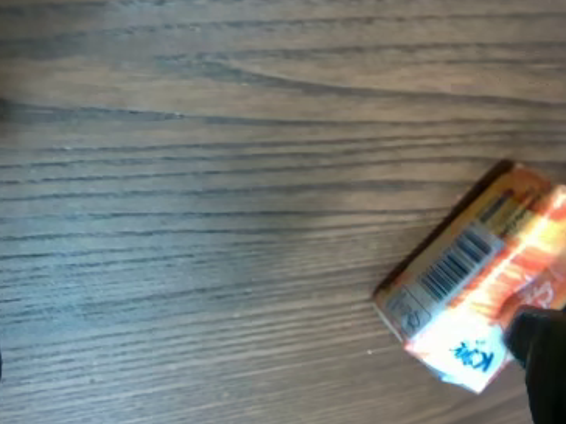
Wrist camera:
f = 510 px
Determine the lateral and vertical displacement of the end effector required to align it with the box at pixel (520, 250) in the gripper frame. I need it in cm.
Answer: right: 8.8 cm, then down: 2.5 cm
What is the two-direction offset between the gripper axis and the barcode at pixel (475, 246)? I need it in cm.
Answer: right: 7.6 cm, then down: 2.8 cm
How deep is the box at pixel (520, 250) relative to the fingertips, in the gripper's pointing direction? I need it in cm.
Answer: 6.5 cm
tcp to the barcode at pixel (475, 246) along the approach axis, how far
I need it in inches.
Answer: 2.8 in
